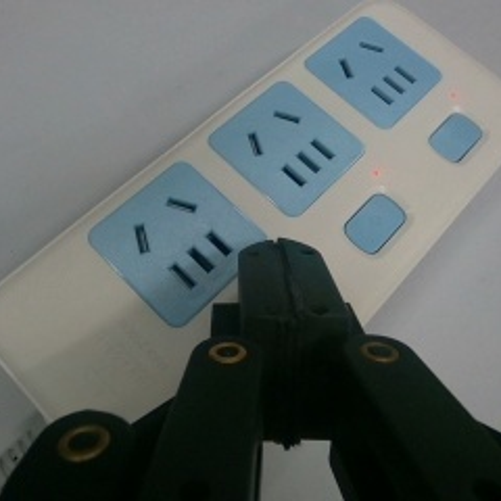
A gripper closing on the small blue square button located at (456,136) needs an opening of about 1.1 cm.
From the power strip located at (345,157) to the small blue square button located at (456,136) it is 3.7 cm.
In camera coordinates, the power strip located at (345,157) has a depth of 12.9 cm.
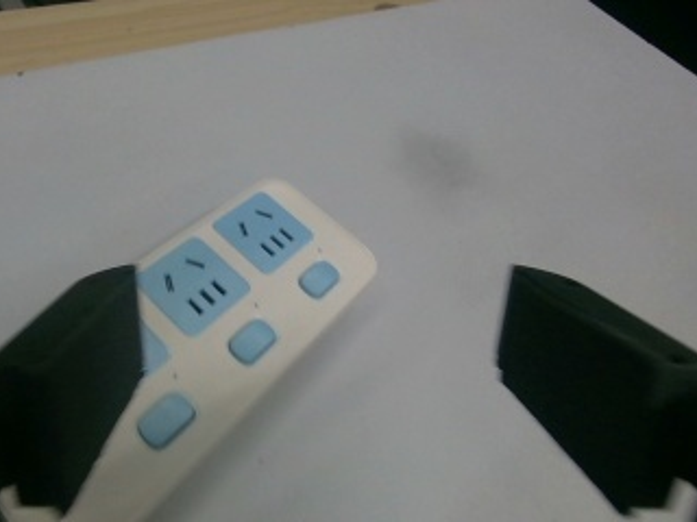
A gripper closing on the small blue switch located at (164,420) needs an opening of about 1.3 cm.
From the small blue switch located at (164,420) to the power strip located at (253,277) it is 6.6 cm.
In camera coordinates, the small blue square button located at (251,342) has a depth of 17.9 cm.
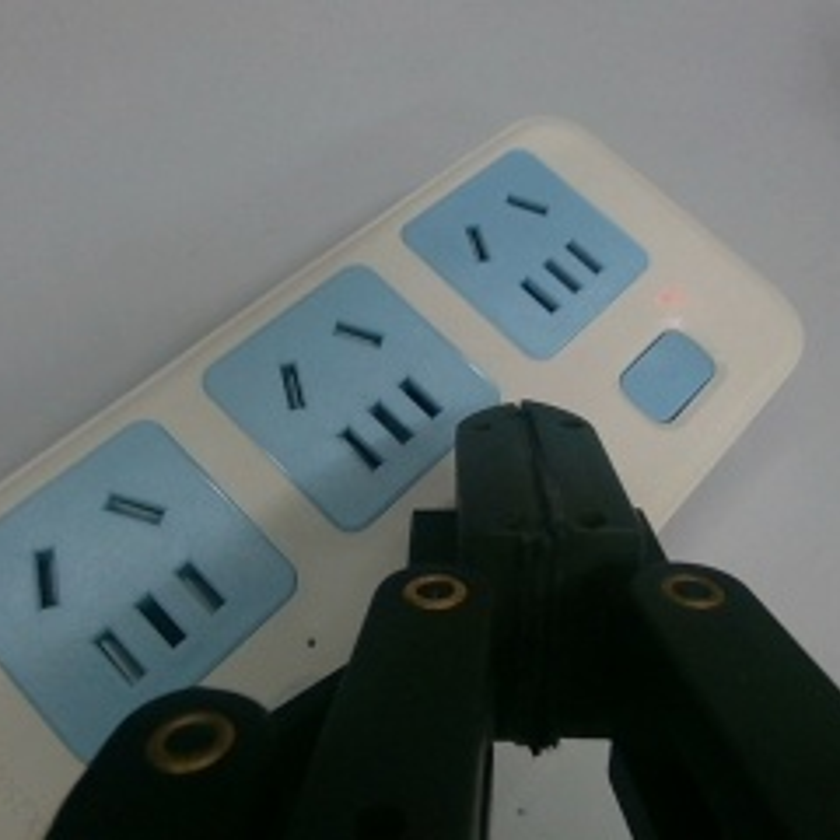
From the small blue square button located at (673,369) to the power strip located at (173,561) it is 8.5 cm.
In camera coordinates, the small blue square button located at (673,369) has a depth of 12.9 cm.
